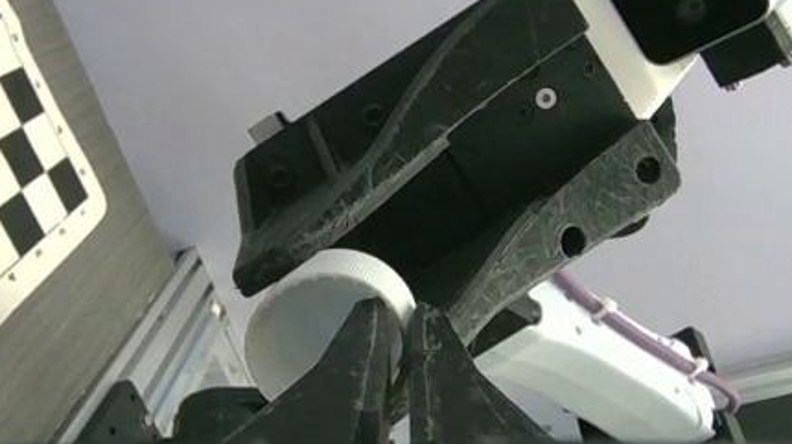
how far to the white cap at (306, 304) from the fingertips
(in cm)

1.6 cm

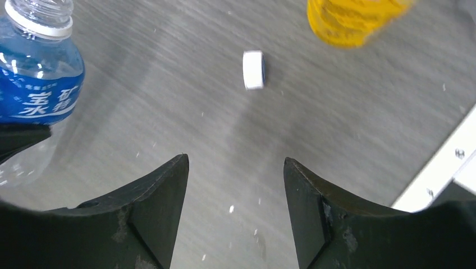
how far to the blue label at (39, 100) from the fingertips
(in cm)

14.4 cm

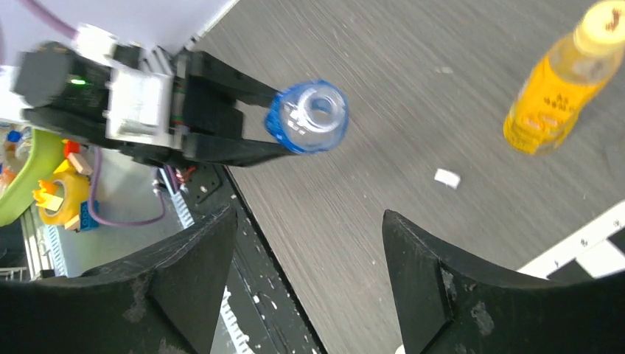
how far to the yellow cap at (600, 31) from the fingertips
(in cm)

22.5 cm

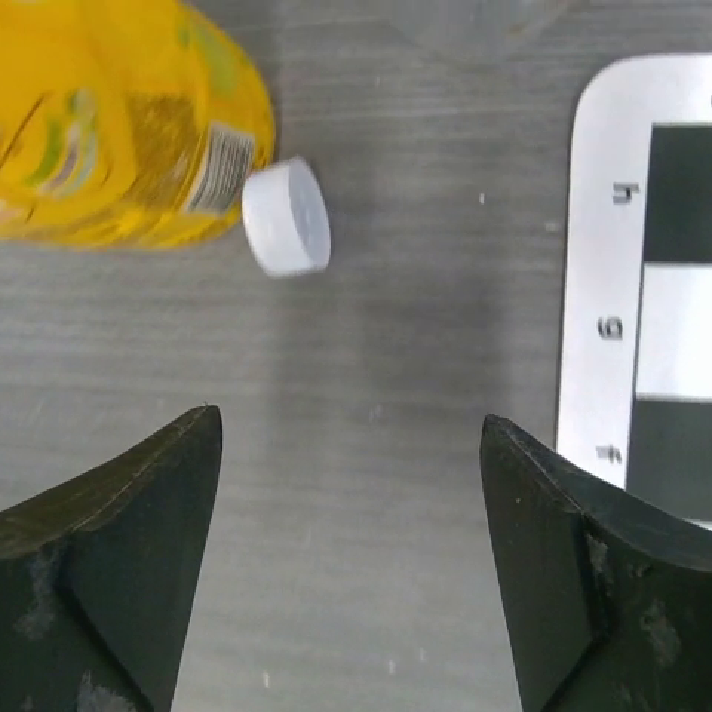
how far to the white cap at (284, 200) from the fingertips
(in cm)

5.9 cm

